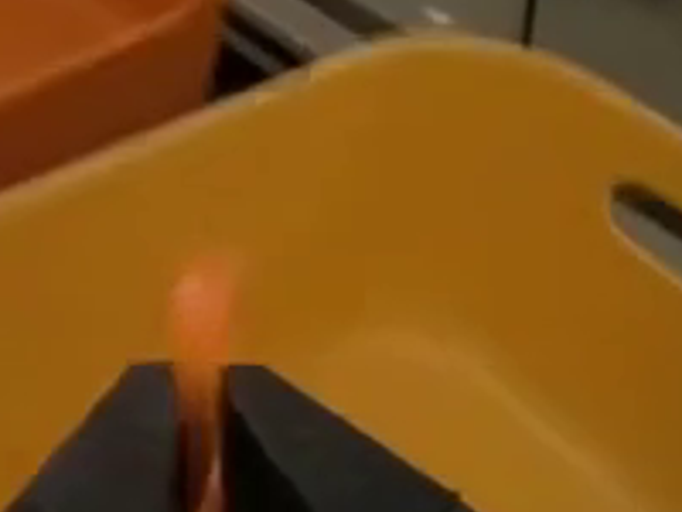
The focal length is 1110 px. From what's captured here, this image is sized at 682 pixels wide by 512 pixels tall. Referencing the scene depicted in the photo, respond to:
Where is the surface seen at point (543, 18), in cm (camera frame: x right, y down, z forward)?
(33.3, -40.7, 199.7)

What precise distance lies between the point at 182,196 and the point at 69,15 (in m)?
0.183

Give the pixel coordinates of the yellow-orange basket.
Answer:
[639, 452]

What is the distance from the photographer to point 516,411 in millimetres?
268

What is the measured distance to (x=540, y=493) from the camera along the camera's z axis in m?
0.254

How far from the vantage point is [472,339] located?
0.275 meters

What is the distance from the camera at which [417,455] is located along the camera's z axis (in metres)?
0.256

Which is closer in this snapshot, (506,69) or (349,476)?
(349,476)

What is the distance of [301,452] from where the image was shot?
0.282ft

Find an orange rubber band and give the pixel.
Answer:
(199, 339)

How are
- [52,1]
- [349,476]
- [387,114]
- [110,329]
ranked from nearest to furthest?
[349,476] → [110,329] → [387,114] → [52,1]

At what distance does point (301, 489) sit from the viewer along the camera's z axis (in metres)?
0.080

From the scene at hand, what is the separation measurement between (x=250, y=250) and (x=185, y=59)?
9.3 centimetres

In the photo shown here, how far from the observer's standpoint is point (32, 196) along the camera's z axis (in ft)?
0.643

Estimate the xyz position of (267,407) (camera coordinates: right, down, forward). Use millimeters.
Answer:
(-7, 13, 95)

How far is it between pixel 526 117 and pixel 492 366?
60 millimetres

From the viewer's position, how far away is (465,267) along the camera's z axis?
0.268 metres

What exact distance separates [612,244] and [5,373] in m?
0.128

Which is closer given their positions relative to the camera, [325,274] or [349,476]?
[349,476]
